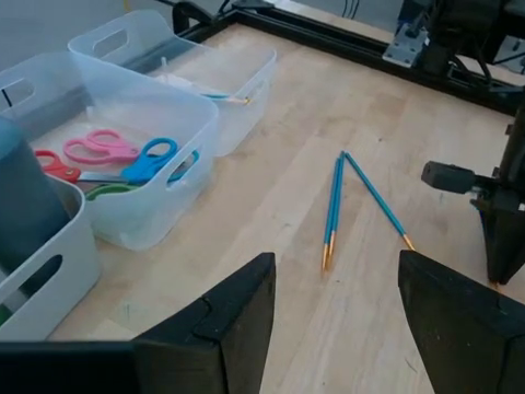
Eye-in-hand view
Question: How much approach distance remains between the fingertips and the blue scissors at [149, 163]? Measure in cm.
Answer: I'd say 25.3 cm.

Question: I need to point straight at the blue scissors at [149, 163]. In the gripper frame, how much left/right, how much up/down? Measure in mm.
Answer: It's 166 mm left and 32 mm down in the gripper's frame.

